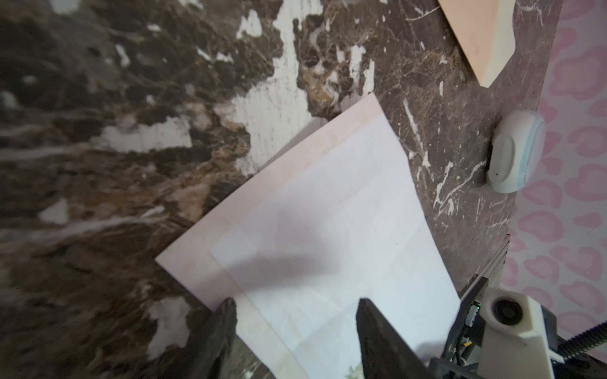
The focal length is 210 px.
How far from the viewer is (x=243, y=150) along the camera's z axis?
8.7cm

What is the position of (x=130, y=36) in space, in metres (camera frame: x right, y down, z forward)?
(-0.047, -0.041, 0.061)

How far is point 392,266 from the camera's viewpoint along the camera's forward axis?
0.179 metres

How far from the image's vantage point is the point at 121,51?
6.0 cm

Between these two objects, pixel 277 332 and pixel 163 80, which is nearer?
pixel 163 80

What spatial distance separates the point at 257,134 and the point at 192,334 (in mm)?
83

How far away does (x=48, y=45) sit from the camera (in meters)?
0.053

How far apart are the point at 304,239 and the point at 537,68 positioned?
53.7cm

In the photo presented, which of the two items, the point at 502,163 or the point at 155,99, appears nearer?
the point at 155,99

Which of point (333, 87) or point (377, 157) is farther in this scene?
point (377, 157)

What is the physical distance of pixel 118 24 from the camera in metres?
0.059

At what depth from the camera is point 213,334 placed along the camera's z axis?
0.235ft

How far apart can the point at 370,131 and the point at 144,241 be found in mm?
124

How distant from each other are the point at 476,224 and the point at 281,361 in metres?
0.354

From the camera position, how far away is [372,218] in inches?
5.85

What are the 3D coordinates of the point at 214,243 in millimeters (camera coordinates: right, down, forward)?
(-33, 21, 86)

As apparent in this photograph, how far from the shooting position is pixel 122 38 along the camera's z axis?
0.060 meters

